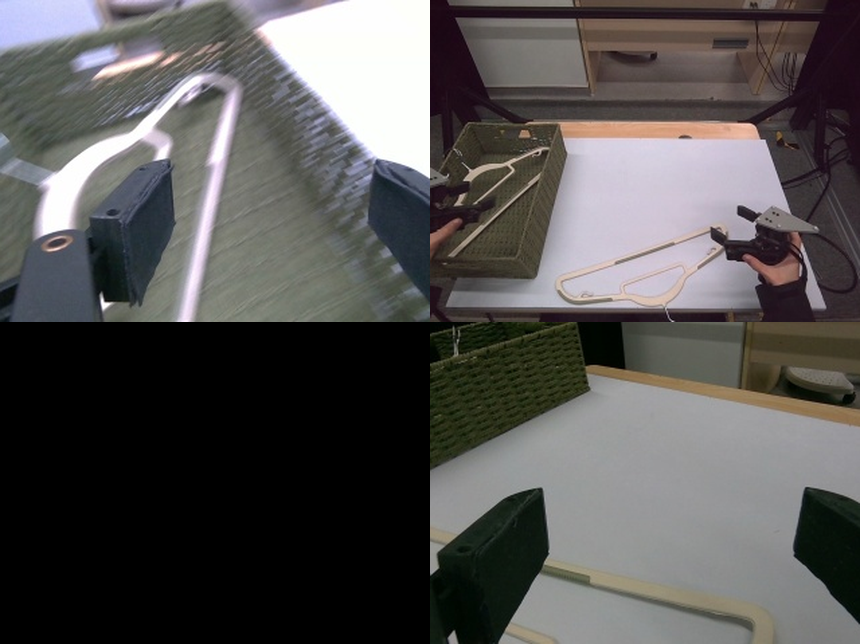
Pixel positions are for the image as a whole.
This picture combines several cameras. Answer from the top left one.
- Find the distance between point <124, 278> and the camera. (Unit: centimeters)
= 7.0
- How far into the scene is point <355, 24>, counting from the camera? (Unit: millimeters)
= 481
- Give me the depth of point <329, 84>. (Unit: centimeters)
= 39.2
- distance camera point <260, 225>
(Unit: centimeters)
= 27.5
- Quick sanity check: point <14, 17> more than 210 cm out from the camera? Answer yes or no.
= no
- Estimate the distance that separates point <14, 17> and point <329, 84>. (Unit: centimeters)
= 124.9
